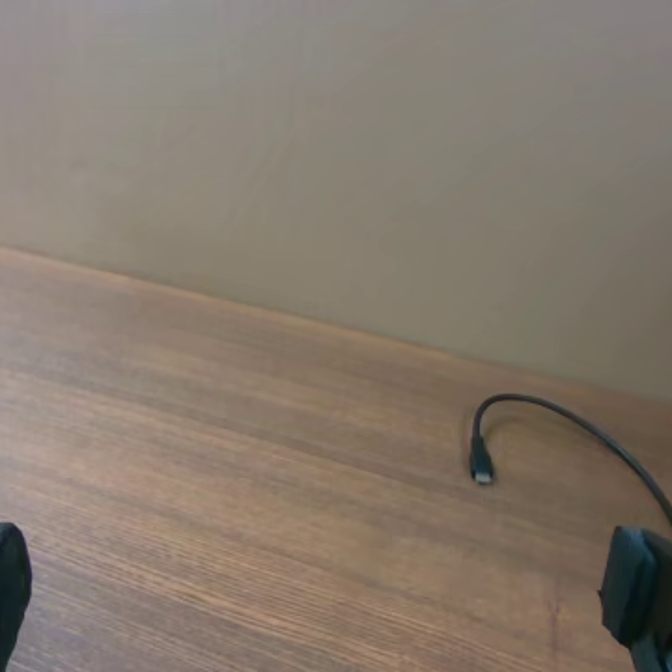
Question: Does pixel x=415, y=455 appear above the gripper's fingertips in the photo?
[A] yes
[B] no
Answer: [A]

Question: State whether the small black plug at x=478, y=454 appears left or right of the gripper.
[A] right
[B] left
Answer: [A]

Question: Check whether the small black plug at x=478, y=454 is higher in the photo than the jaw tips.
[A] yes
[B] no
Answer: [A]

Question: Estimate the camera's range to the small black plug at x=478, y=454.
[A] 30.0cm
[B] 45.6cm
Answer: [B]

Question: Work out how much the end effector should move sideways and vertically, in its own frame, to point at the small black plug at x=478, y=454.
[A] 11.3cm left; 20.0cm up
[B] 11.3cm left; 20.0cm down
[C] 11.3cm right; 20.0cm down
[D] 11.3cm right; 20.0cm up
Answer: [C]

